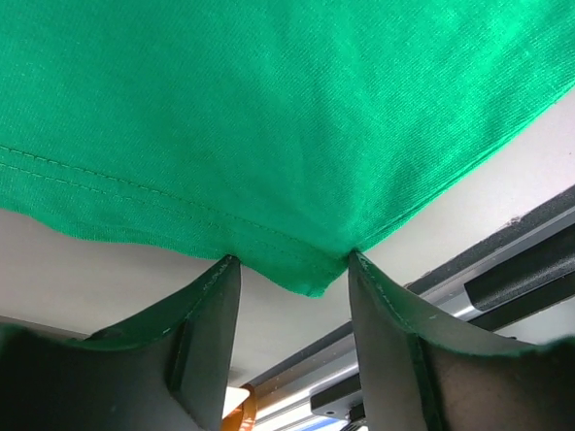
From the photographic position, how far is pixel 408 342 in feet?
0.224

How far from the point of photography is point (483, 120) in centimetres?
10.1

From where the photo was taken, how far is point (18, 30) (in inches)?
3.23

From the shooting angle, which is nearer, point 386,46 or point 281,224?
point 386,46

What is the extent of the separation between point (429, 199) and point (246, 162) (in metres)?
0.059

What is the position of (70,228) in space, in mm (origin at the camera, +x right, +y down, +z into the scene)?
(-72, 4, 126)

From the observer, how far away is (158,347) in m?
0.063

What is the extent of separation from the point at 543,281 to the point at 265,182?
135 millimetres

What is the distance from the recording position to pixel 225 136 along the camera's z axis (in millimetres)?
104

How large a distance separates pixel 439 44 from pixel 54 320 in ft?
0.645

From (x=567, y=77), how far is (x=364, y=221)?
0.067m

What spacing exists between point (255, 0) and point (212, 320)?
0.252 feet

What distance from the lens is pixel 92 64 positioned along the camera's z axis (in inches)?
3.48

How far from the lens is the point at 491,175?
119 mm

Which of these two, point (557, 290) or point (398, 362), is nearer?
point (398, 362)

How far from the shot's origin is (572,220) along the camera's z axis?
0.481 ft

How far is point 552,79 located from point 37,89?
0.127 meters

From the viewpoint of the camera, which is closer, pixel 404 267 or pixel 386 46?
pixel 386 46

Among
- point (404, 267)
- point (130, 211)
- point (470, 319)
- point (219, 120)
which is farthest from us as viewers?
point (470, 319)

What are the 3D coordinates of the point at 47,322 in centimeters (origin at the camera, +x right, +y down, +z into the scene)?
(-11.6, 5.2, 18.3)

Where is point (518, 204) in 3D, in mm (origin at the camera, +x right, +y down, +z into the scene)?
(80, -4, 130)

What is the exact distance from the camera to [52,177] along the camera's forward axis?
0.112m

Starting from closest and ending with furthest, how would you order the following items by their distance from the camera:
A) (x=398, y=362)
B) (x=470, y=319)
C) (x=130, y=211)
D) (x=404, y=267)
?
(x=398, y=362)
(x=130, y=211)
(x=404, y=267)
(x=470, y=319)
